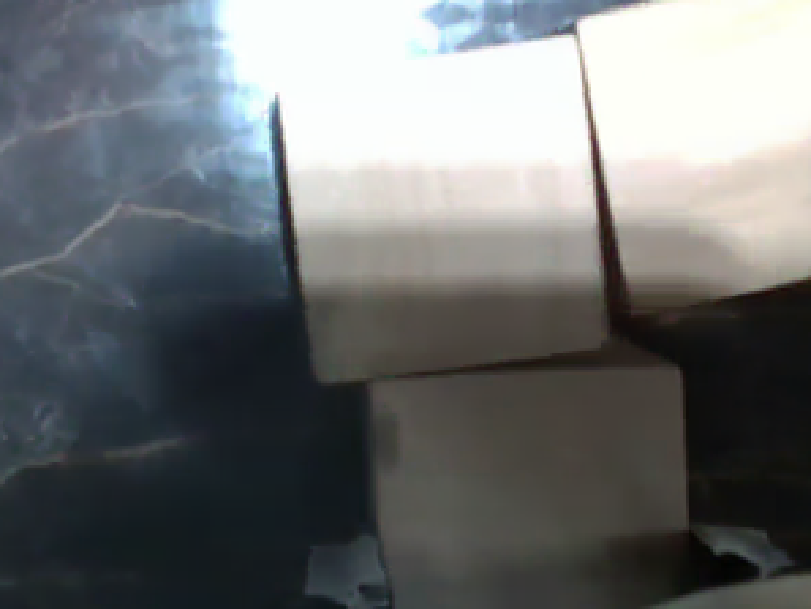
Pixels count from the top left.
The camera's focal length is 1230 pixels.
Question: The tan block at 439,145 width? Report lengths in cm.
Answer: roughly 4.8cm

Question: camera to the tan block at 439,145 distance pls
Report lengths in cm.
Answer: I'd say 19.3cm.

